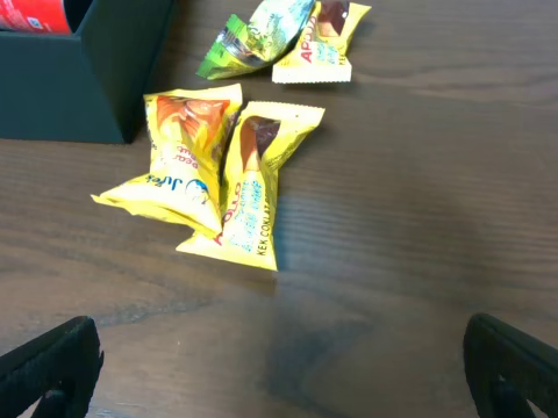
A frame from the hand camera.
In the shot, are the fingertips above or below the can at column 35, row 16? The fingertips appear below the can at column 35, row 16 in the shot.
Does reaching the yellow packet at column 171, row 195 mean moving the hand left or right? Left, as far as I can tell.
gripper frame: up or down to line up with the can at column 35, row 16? For pointing at the can at column 35, row 16, the required vertical shift in gripper coordinates is up.
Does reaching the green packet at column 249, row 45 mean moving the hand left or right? Left, as far as I can tell.
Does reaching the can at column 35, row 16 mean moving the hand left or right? Left, as far as I can tell.
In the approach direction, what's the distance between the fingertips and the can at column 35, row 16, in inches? Roughly 6.0 in.
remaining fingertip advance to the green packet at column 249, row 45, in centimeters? The green packet at column 249, row 45: 20.8 cm.
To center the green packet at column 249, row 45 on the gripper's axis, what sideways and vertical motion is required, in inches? It's 0.8 in left and 2.6 in up in the gripper's frame.
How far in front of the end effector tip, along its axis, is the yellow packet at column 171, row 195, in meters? About 0.097 m.
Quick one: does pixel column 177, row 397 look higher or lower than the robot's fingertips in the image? In the image, pixel column 177, row 397 appears lower than the robot's fingertips.
